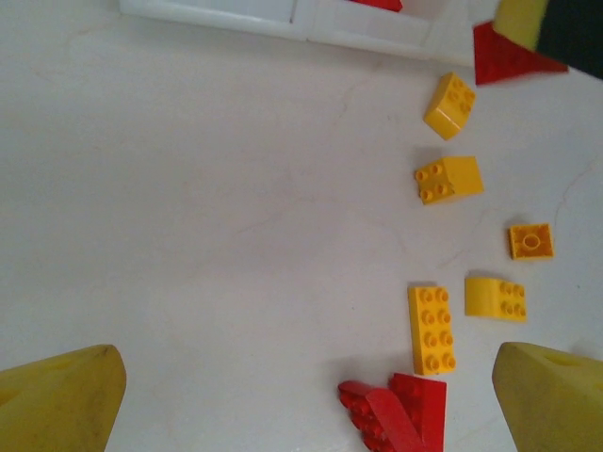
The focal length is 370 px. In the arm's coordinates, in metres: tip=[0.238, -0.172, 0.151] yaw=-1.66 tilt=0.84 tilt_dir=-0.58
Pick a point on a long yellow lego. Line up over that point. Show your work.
Long yellow lego: pixel (428, 301)
Where the gripper would land: (197, 343)
Error right in the picture ≈ 0.163 m
Error up in the picture ≈ 0.026 m
Picture right, in the arm's axes = (cos(yaw), sin(yaw)) = (cos(-1.66), sin(-1.66)) = (-0.089, -0.996)
Picture up, in the arm's axes = (-sin(yaw), cos(yaw)) = (0.996, -0.089)
Move = error right * picture right + error up * picture up = 0.163 * (-0.089, -0.996) + 0.026 * (0.996, -0.089) = (0.011, -0.165) m
New position = tip + move = (0.238, -0.172) + (0.011, -0.165) = (0.249, -0.337) m
Length of the move = sqrt(0.011^2 + (-0.165)^2) = 0.165 m
Lined up already (within 0.02 m)? 0.165 >= 0.02, so no
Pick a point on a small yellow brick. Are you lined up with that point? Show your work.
Small yellow brick: pixel (497, 298)
Where the gripper would land: (197, 343)
Error right in the picture ≈ 0.231 m
Error up in the picture ≈ 0.029 m
Picture right, in the arm's axes = (cos(yaw), sin(yaw)) = (cos(-1.66), sin(-1.66)) = (-0.089, -0.996)
Picture up, in the arm's axes = (-sin(yaw), cos(yaw)) = (0.996, -0.089)
Move = error right * picture right + error up * picture up = 0.231 * (-0.089, -0.996) + 0.029 * (0.996, -0.089) = (0.008, -0.233) m
New position = tip + move = (0.238, -0.172) + (0.008, -0.233) = (0.246, -0.405) m
Length of the move = sqrt(0.008^2 + (-0.233)^2) = 0.233 m
Lined up (within 0.02 m)? 0.233 >= 0.02, so no
